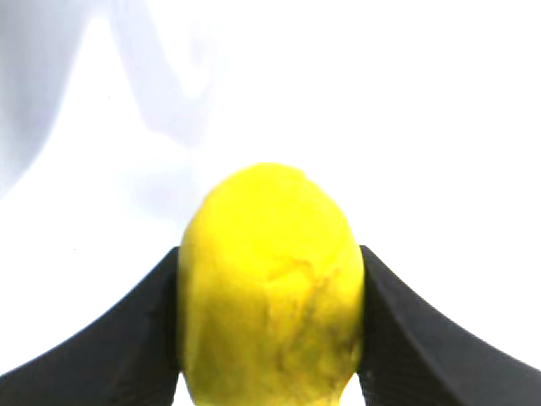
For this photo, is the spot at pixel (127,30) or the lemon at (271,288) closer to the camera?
the lemon at (271,288)
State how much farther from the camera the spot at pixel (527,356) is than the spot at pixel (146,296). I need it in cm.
about 6.2 centimetres
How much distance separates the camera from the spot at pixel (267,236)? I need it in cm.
about 8.8 centimetres
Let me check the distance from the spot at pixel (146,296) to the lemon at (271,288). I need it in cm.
about 2.8 centimetres
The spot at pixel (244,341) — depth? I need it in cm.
about 8.8 centimetres
